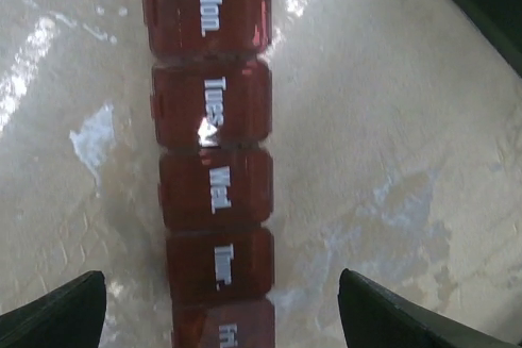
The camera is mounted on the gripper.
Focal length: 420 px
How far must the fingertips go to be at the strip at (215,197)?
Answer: 0.030 metres.
